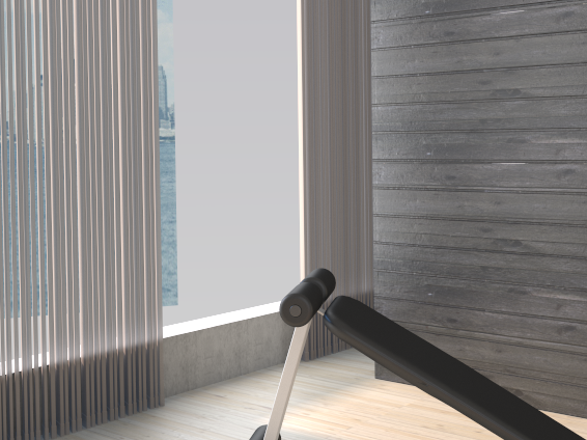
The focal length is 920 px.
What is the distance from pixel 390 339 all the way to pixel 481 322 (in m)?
1.70

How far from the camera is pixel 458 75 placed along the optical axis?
388cm

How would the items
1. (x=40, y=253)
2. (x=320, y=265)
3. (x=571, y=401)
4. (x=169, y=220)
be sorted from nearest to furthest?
(x=40, y=253) < (x=571, y=401) < (x=320, y=265) < (x=169, y=220)

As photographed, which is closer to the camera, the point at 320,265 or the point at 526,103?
the point at 526,103

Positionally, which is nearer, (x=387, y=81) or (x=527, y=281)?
(x=527, y=281)

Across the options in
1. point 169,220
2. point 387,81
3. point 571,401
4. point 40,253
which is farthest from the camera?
point 169,220

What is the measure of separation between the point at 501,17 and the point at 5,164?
203 centimetres

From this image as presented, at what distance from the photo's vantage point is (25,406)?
342 centimetres

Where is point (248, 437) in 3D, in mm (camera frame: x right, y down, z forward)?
(-168, 810, 3498)

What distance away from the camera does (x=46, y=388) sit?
137 inches

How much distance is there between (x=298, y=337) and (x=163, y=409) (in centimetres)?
166

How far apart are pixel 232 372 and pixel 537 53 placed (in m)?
2.00

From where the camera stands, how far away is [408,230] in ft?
13.5

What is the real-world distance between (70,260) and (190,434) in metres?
0.80

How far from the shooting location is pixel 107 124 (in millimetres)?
3626

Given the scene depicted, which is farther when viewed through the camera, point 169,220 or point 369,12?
point 169,220

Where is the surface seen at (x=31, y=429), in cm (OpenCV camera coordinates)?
(-96, 76, 345)

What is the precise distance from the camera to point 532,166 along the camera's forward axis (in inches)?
145

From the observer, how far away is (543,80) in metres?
3.63

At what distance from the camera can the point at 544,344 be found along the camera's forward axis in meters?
3.73

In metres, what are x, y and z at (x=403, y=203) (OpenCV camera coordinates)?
(0.50, -0.07, 4.11)

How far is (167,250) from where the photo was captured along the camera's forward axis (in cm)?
3364

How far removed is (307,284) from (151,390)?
177 cm
